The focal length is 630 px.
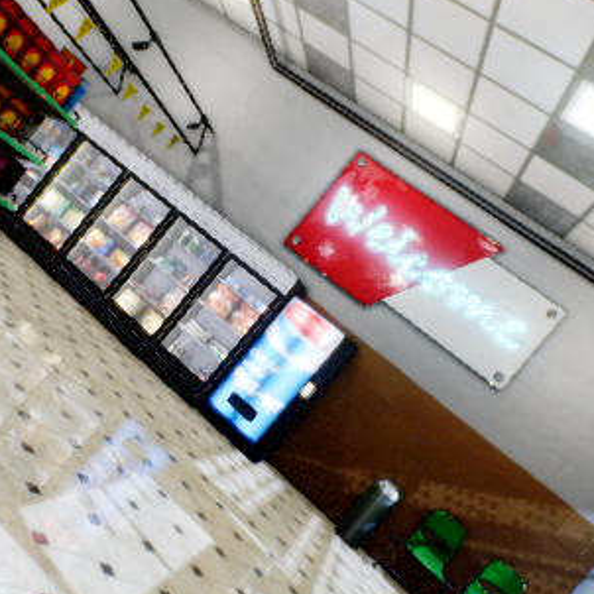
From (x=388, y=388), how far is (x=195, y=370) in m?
2.78

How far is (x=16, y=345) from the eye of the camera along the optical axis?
17.4 ft

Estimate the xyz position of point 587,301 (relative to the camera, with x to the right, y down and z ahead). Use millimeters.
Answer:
(3795, 69, 8998)

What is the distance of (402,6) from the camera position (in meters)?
6.80

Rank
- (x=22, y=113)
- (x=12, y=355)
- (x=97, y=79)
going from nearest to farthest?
(x=12, y=355), (x=22, y=113), (x=97, y=79)

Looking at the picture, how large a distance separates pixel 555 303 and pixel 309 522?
14.5ft

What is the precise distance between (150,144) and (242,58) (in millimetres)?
2063

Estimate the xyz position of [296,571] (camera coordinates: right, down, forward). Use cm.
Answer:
(-4, 250, 575)

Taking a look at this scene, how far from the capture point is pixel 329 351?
27.7 feet

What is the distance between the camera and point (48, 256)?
361 inches

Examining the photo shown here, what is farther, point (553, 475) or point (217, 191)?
point (217, 191)

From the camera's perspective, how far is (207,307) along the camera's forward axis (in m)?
8.71

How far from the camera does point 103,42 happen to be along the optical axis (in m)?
10.7

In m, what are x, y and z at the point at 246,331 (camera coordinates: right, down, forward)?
(-0.75, 0.48, 8.79)

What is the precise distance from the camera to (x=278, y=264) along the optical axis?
28.4 feet

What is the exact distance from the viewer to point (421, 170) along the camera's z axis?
378 inches

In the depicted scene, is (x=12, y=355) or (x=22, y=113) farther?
(x=22, y=113)

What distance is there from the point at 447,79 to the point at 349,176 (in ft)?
8.07

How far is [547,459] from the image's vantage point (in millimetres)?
8701

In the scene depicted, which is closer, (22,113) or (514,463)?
(22,113)

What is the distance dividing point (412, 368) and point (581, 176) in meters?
3.26

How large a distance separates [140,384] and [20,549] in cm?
466

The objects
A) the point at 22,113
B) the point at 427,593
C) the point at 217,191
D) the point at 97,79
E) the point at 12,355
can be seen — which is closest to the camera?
the point at 12,355
